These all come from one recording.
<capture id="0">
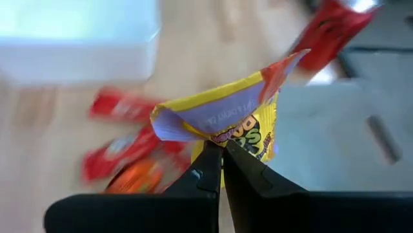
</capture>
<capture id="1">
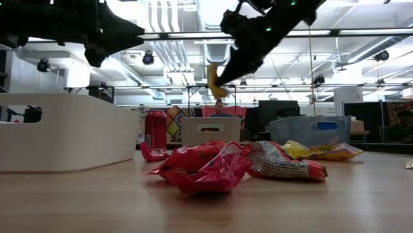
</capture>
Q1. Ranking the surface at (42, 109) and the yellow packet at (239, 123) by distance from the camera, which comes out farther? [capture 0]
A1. The surface at (42, 109).

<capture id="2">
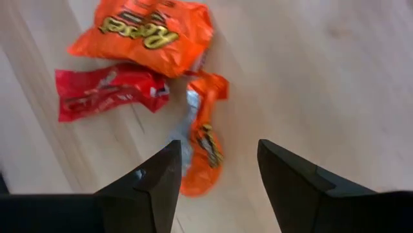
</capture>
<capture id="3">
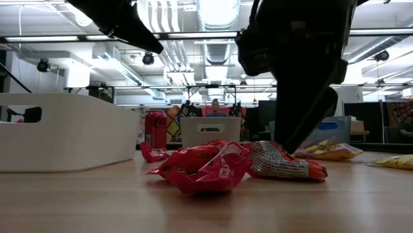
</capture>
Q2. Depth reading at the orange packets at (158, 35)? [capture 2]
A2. Around 11.6 cm.

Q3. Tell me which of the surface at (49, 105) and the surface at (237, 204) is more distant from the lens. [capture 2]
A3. The surface at (49, 105).

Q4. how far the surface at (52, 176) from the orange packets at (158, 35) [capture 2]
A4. Around 15.0 cm.

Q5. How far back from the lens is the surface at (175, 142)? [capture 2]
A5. Around 9.9 cm.

